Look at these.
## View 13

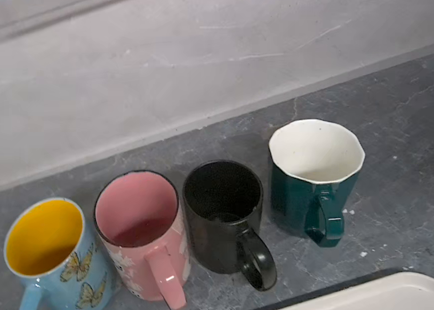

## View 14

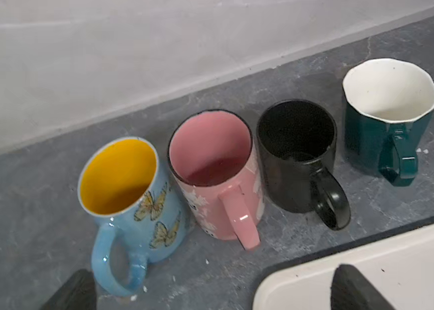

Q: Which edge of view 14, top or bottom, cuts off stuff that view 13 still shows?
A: Top
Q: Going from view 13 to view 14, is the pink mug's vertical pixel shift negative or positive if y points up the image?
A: Positive
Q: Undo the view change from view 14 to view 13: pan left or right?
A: Left
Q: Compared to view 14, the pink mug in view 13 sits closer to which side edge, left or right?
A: Left
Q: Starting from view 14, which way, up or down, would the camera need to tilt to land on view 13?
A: Up
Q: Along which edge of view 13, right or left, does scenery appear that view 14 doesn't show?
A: Right
